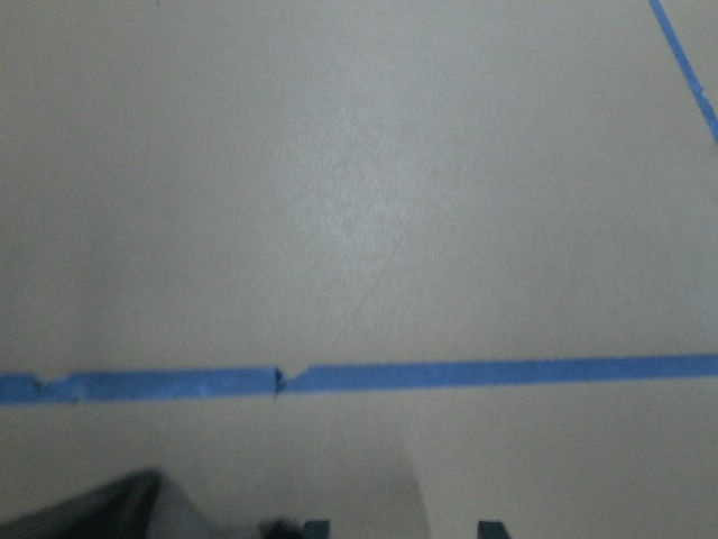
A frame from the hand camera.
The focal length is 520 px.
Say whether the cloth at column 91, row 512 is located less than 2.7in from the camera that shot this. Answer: no
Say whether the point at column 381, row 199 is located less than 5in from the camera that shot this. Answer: no
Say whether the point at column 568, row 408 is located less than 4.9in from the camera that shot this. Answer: no
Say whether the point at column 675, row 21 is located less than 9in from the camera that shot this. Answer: no
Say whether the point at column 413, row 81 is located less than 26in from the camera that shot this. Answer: yes
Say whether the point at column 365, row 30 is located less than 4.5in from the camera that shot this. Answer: no
